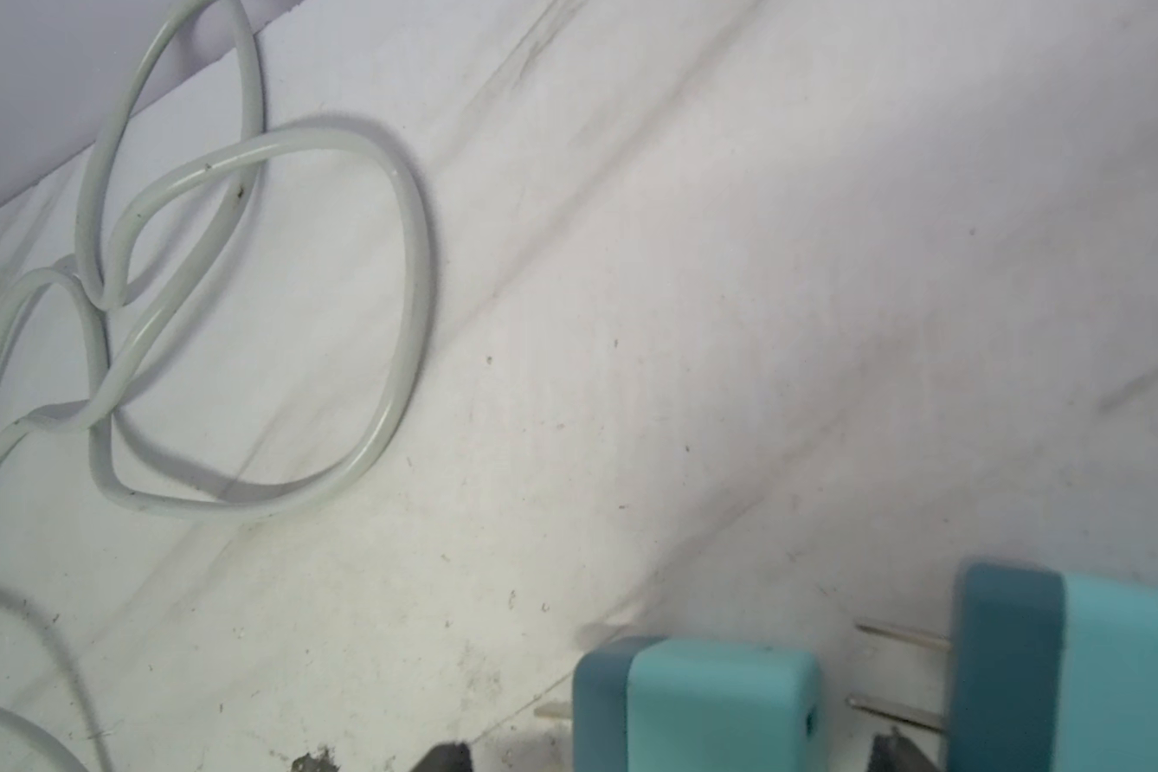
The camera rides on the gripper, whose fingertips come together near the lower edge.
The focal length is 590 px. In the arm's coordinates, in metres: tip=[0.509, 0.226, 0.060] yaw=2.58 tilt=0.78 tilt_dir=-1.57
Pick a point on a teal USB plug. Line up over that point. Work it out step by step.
Teal USB plug: at (1155, 725)
Going straight down, the gripper lands at: (691, 745)
Gap right in the image ~ 0.068 m
Gap up in the image ~ 0.011 m
Image right, in the arm's axes = (cos(yaw), sin(yaw)) = (cos(2.58), sin(2.58)) = (-0.846, 0.533)
Image up, in the arm's axes = (-sin(yaw), cos(yaw)) = (-0.533, -0.846)
Move = gap right * image right + gap up * image up = 0.068 * (-0.846, 0.533) + 0.011 * (-0.533, -0.846) = (-0.063, 0.027) m
New position = tip + move = (0.509, 0.226) + (-0.063, 0.027) = (0.446, 0.253) m
Distance to move = sqrt((-0.063)**2 + 0.027**2) = 0.069 m
Already lined up (within 0.02 m)? 0.069 >= 0.02, so no
